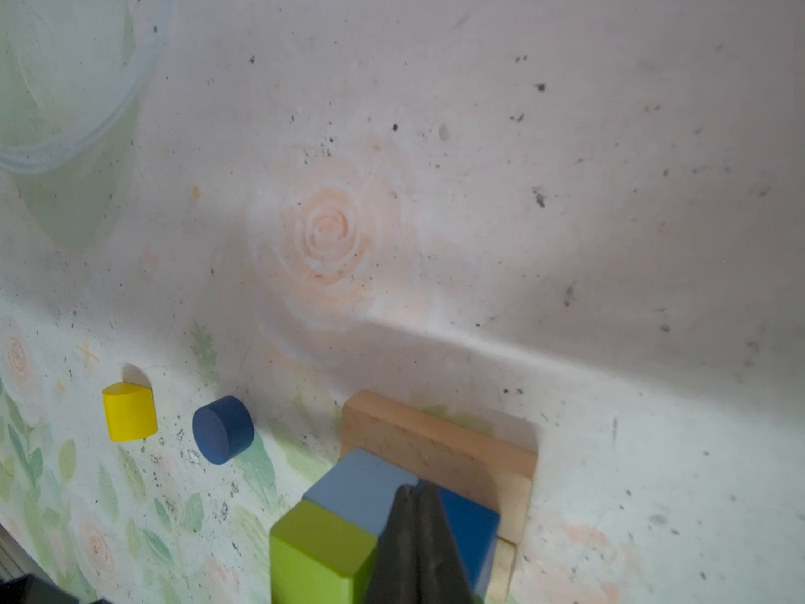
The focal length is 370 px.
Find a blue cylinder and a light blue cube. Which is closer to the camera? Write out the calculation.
Blue cylinder: pixel (223, 427), depth ≈ 18.7 cm
Light blue cube: pixel (355, 490), depth ≈ 12.6 cm
Depths: 12.6 < 18.7
Closer: light blue cube
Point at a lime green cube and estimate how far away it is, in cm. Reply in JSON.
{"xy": [322, 552], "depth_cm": 10.3}
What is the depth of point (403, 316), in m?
0.146
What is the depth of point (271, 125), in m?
0.163
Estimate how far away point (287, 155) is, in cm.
16.1
